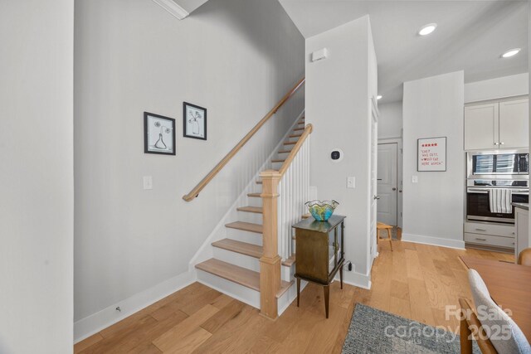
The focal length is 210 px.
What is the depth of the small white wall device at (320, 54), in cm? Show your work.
Edge pixels: (311, 57), (327, 52)
Physical size ≈ 19.9 cm
Size in the image = √((327 - 311)² + (57 - 52)²) = 17 px
Distance = focal length · physical size / size in the image = 210 · 19.9 / 17 = 245.8 cm
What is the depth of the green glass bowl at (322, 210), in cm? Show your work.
Edge pixels: (304, 204), (338, 204)
Physical size ≈ 32.6 cm
Size in the image = 338 - 304 = 34 px
Distance = focal length · physical size / size in the image = 210 · 32.6 / 34 = 201.4 cm
